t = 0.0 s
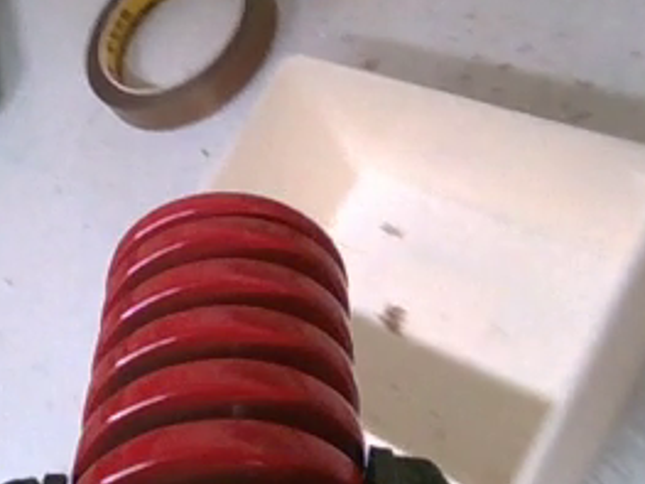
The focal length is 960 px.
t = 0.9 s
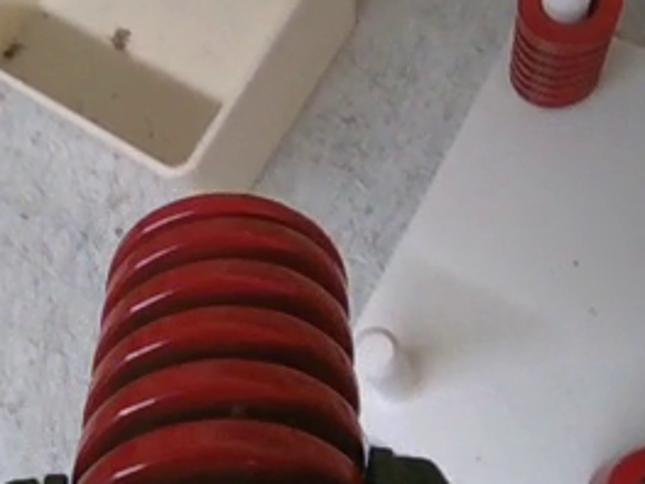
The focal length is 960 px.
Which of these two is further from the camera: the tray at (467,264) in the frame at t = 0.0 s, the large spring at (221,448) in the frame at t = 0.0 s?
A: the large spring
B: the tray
B
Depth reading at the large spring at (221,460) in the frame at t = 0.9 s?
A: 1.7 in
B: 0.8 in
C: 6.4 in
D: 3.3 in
D
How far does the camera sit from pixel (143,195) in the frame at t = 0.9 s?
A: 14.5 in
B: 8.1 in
A
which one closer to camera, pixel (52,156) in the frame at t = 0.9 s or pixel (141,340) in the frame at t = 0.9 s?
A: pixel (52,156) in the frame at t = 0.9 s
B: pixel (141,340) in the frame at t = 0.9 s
B
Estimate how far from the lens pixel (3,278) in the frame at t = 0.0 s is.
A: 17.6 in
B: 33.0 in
A
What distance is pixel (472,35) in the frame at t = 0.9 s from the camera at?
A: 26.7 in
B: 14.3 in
B
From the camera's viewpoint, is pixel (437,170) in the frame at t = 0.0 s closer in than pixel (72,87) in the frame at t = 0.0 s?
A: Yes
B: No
A
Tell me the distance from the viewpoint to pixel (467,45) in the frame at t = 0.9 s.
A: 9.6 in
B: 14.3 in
B
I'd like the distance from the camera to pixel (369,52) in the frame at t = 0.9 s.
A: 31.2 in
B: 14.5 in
B
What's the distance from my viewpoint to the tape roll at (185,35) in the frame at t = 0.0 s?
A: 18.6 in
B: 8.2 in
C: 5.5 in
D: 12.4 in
A
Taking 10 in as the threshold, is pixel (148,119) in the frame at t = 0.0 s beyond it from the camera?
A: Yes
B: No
A
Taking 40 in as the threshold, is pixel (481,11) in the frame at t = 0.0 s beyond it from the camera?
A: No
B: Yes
A
